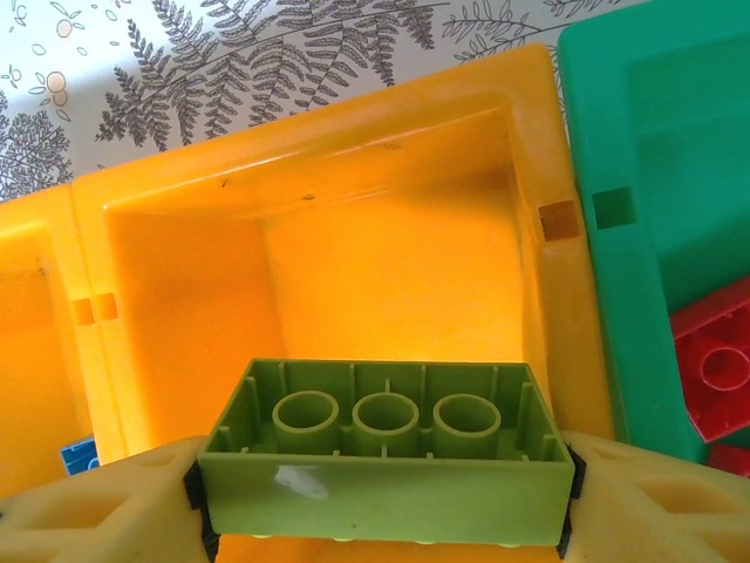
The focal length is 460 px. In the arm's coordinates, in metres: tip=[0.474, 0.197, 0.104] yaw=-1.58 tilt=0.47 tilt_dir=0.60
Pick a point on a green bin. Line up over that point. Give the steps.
Green bin: pixel (639, 246)
Going straight down, the gripper lands at: (384, 455)
Error right in the image ≈ 0.048 m
Error up in the image ≈ 0.041 m
Image right, in the arm's axes = (cos(yaw), sin(yaw)) = (cos(-1.58), sin(-1.58)) = (-0.009, -1.000)
Image up, in the arm's axes = (-sin(yaw), cos(yaw)) = (1.000, -0.009)
Move = error right · image right + error up · image up = 0.048 · (-0.009, -1.000) + 0.041 · (1.000, -0.009) = (0.041, -0.048) m
Goal = tip + move = (0.474, 0.197) + (0.041, -0.048) = (0.515, 0.149) m
Length of the move = √(0.041² + (-0.048)²) = 0.063 m
Lined up already (within 0.02 m)? 0.063 ≥ 0.02, so no
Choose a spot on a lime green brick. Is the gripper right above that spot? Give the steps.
Lime green brick: pixel (381, 450)
Going straight down, the gripper lands at: (384, 455)
Error right in the image ≈ 0.003 m
Error up in the image ≈ 0.005 m
Image right, in the arm's axes = (cos(yaw), sin(yaw)) = (cos(-1.58), sin(-1.58)) = (-0.009, -1.000)
Image up, in the arm's axes = (-sin(yaw), cos(yaw)) = (1.000, -0.009)
Move = error right · image right + error up · image up = 0.003 · (-0.009, -1.000) + 0.005 · (1.000, -0.009) = (0.005, -0.003) m
Goal = tip + move = (0.474, 0.197) + (0.005, -0.003) = (0.479, 0.194) m
Length of the move = √(0.005² + (-0.003)²) = 0.006 m
Lined up (within 0.02 m)? 0.006 < 0.02, so yes
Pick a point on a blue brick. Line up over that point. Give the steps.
Blue brick: pixel (77, 455)
Going straight down, the gripper lands at: (384, 455)
Error right in the image ≈ -0.157 m
Error up in the image ≈ -0.044 m
Image right, in the arm's axes = (cos(yaw), sin(yaw)) = (cos(-1.58), sin(-1.58)) = (-0.009, -1.000)
Image up, in the arm's axes = (-sin(yaw), cos(yaw)) = (1.000, -0.009)
Move = error right · image right + error up · image up = -0.157 · (-0.009, -1.000) + (-0.044) · (1.000, -0.009) = (-0.043, 0.157) m
Goal = tip + move = (0.474, 0.197) + (-0.043, 0.157) = (0.431, 0.354) m
Length of the move = √((-0.043)² + 0.157²) = 0.163 m
Lined up already (within 0.02 m)? 0.163 ≥ 0.02, so no
